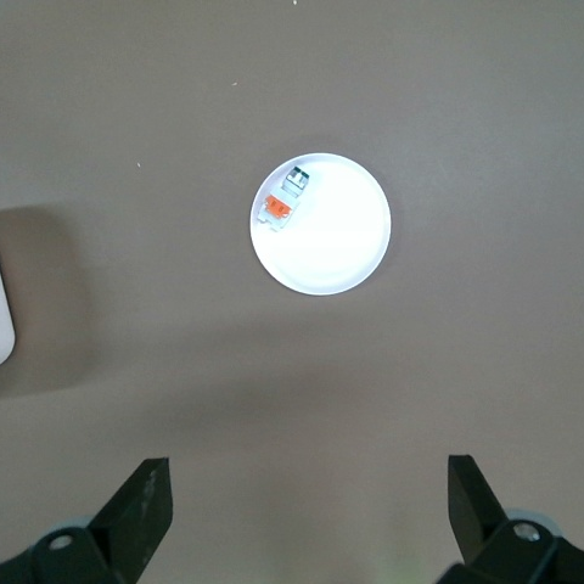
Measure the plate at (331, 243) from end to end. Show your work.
Real span ~ 18.5 cm
Edges: (321, 153), (321, 295)
Span in pixels = 295 - 153 = 142 px
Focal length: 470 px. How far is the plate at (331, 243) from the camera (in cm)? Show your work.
Distance = focal length * real span / span in pixels = 470 * 18.5 / 142 = 61.2 cm
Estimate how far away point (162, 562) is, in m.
0.695
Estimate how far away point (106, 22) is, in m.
0.609
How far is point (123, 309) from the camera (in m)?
0.652
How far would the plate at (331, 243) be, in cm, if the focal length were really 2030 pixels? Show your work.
Distance = focal length * real span / span in pixels = 2030 * 18.5 / 142 = 264.5 cm
